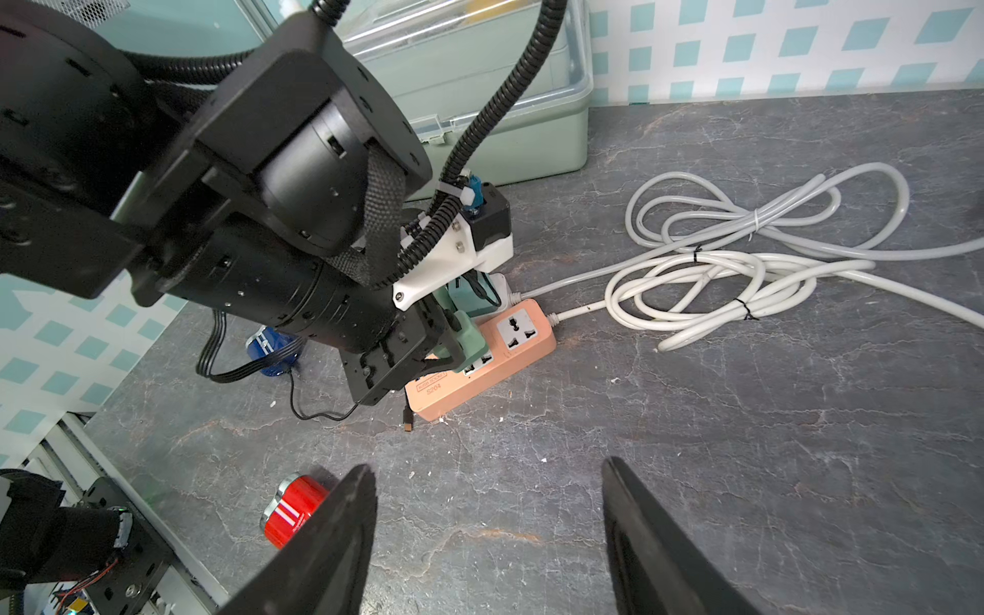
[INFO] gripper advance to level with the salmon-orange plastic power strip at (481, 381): 20.9 cm.
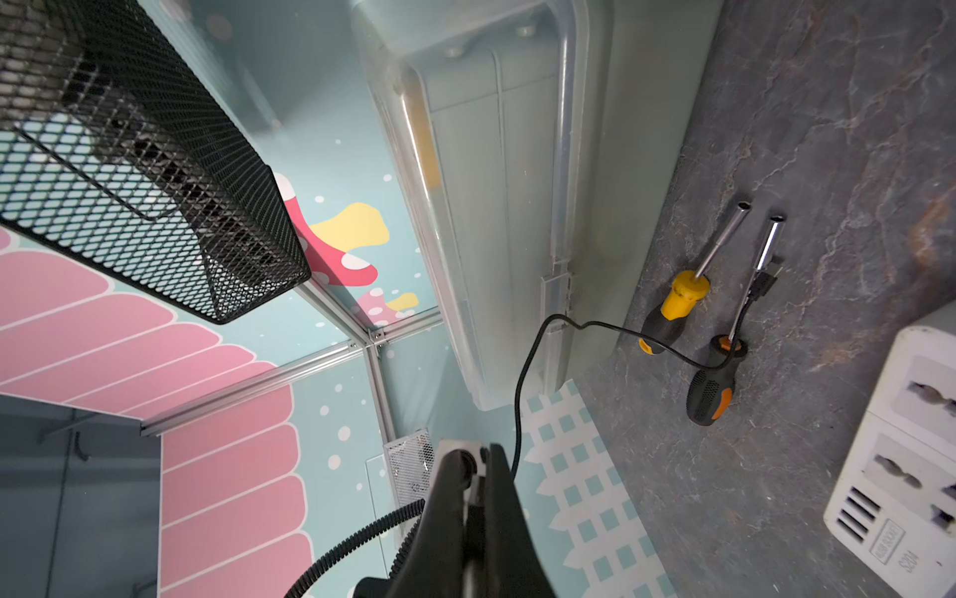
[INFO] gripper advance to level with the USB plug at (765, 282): 15.2 cm.
